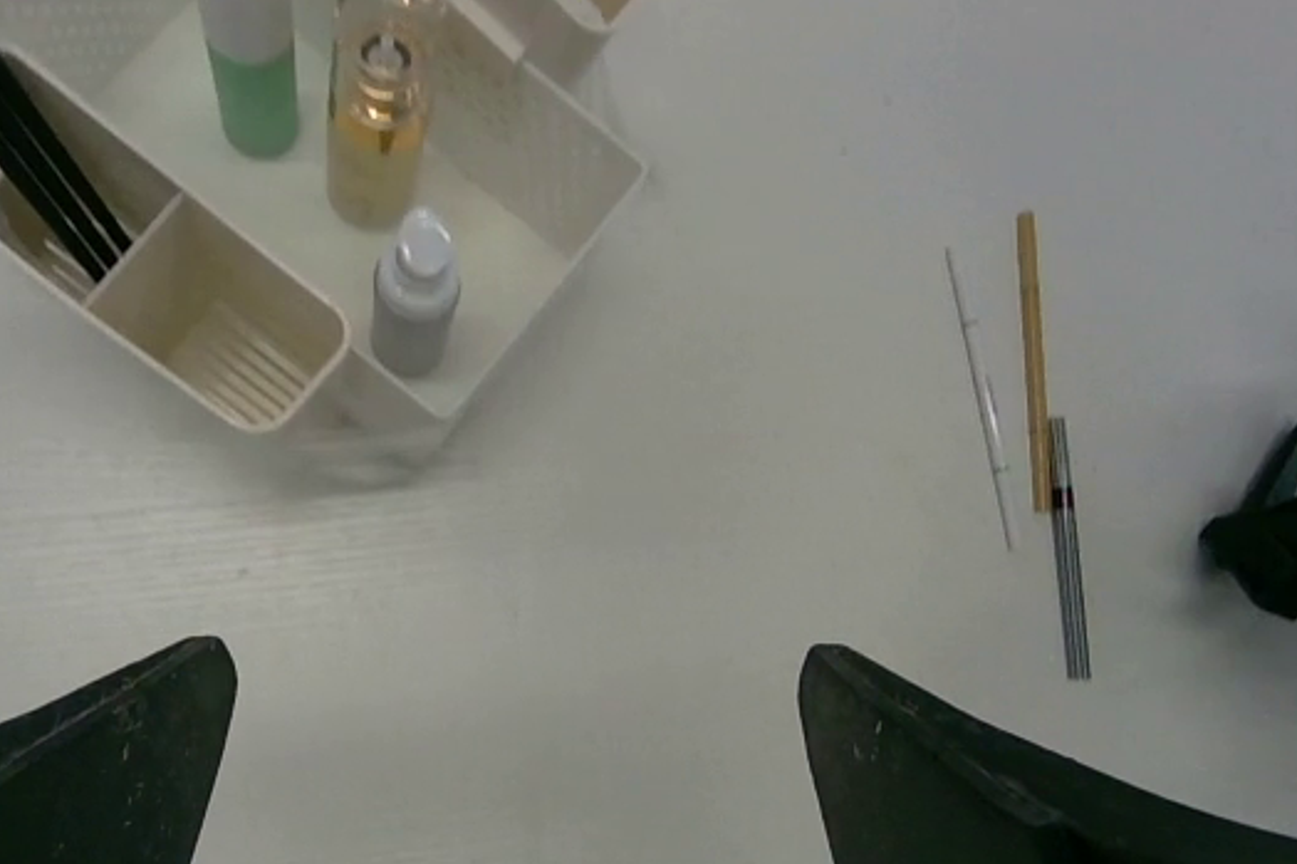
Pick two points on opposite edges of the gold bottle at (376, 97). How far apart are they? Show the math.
Real size ≈ 3.4 cm
Endpoints: (330, 93), (429, 103)
Size in pixels = √((429 − 330)² + (103 − 93)²) = 100 px
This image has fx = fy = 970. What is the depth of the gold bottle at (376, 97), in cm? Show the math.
Depth = focal length × real size / size in pixels = 970 × 3.4 / 100 = 33.0 cm
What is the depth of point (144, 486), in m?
0.384
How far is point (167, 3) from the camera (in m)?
0.387
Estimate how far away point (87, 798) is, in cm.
10.4
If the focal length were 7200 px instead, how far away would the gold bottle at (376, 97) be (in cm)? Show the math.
Depth = focal length × real size / size in pixels = 7200 × 3.4 / 100 = 244.8 cm
